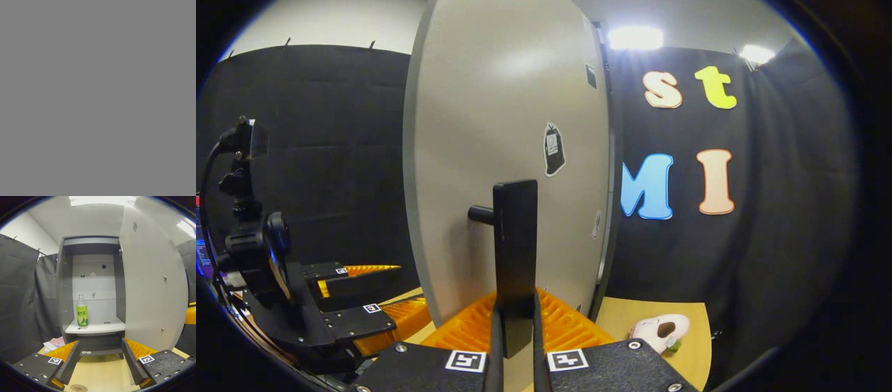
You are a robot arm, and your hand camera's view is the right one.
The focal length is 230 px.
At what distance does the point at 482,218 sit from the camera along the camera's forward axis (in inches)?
4.61

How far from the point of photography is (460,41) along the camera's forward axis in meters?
0.096

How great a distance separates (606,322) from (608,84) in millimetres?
731

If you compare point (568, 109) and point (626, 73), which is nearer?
point (568, 109)

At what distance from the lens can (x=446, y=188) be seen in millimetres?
106

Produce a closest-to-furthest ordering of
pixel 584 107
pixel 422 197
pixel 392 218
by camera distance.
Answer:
pixel 422 197 < pixel 584 107 < pixel 392 218

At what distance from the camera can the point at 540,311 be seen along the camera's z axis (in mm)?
116

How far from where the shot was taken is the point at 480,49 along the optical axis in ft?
0.362

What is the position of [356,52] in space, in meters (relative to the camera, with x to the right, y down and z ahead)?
(-0.808, -0.729, 0.515)

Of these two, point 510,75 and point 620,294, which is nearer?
point 510,75

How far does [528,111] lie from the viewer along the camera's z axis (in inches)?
6.37

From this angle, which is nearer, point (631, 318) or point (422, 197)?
point (422, 197)

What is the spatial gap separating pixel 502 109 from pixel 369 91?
95.4 centimetres

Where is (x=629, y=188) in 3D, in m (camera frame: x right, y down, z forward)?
(0.349, -0.035, 0.866)

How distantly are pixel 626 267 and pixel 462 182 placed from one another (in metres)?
0.869

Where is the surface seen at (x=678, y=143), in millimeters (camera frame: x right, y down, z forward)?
(585, -249, 817)

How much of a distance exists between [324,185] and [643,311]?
1.285 metres

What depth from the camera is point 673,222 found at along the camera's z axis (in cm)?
77.3

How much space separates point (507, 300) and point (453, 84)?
140 mm

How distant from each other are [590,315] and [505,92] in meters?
0.495

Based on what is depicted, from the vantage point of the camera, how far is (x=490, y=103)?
127mm

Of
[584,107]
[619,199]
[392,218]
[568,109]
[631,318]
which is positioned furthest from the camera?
[392,218]

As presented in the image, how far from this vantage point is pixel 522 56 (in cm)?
14.6
